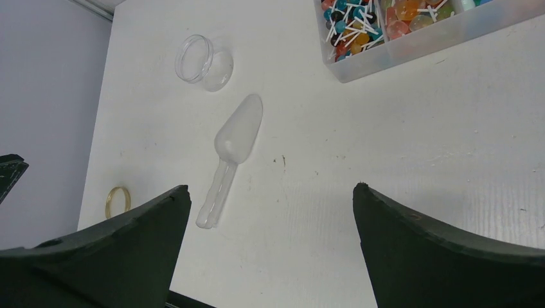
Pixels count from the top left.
Please say if the little jar is on the left or right of the tool. Reply in plain English.
=> The side of the gripper that the little jar is on is the left.
What is the projected distance from the fingertips to the scoop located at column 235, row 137 along the approach direction? Reply in plain English.
=> Ignoring sideways offset, the scoop is ahead of the fingertips along the approach axis by 0.223 m.
Left or right of the claw is the scoop? Reply in plain English.
=> With respect to the fingers, the scoop is located on the left.
How far to go forward till I'm level with the little jar? Reply in plain English.
=> Depth-wise, along the approach, the little jar lies in front of the fingers by 0.379 m.
